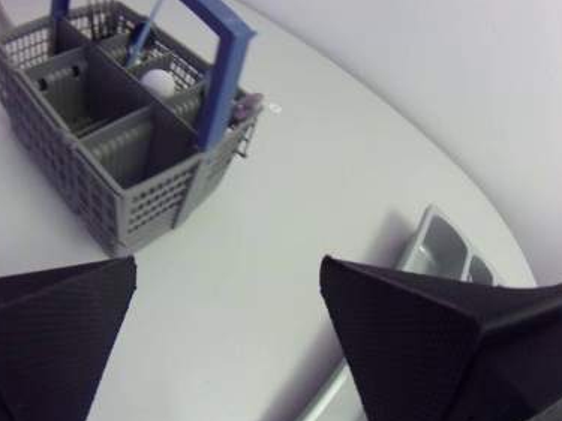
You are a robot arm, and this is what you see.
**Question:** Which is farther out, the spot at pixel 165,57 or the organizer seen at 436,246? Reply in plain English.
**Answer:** The organizer seen at 436,246.

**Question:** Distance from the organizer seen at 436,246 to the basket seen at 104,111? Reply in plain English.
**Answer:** ~0.437 m

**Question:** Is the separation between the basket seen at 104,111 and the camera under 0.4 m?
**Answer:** Yes

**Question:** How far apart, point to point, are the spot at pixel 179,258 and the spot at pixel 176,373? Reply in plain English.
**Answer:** 0.106 m or so.

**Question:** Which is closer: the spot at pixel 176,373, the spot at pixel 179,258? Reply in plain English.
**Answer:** The closer one is the spot at pixel 176,373.

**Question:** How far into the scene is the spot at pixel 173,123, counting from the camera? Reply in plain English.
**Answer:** 0.233 m or so.

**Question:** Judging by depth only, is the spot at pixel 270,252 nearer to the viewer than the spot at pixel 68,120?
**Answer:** No

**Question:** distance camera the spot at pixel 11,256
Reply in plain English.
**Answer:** Close to 0.224 m.

